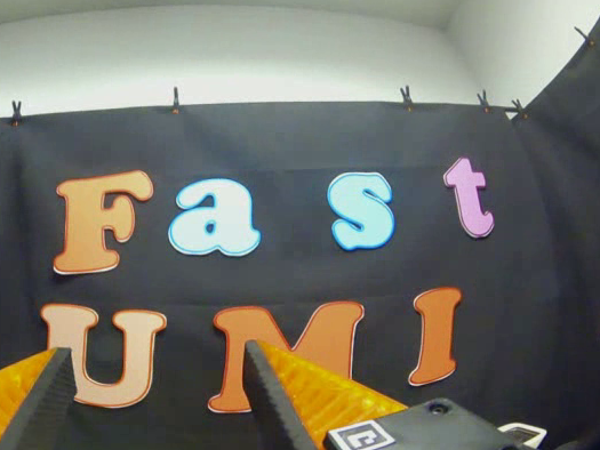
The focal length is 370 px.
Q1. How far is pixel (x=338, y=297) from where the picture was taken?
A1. Pixel (x=338, y=297) sits about 27.2 in away.

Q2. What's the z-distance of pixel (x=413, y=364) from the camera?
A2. I'd say 26.8 in.

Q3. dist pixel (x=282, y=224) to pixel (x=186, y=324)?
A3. About 11.1 in, straight-line.

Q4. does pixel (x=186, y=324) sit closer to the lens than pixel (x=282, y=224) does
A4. yes

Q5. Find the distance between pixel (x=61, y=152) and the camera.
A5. Depth: 24.7 in.

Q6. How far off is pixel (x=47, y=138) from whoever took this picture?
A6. I'd estimate 24.5 in.

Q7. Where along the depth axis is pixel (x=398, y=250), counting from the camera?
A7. 29.4 in or so.

